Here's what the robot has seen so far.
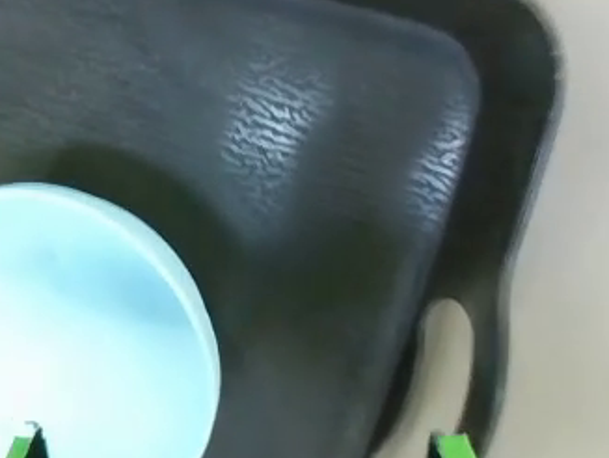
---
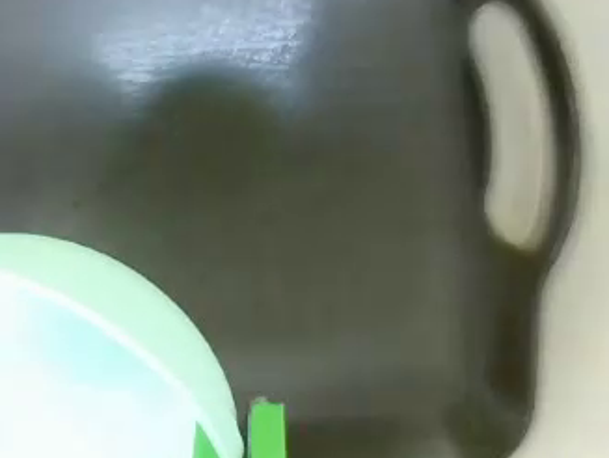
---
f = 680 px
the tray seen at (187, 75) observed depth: 23.2 cm
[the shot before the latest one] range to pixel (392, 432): 24.2 cm
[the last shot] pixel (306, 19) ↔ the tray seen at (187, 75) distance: 4.7 cm
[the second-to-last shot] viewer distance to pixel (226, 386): 25.0 cm
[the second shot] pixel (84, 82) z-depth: 24.0 cm
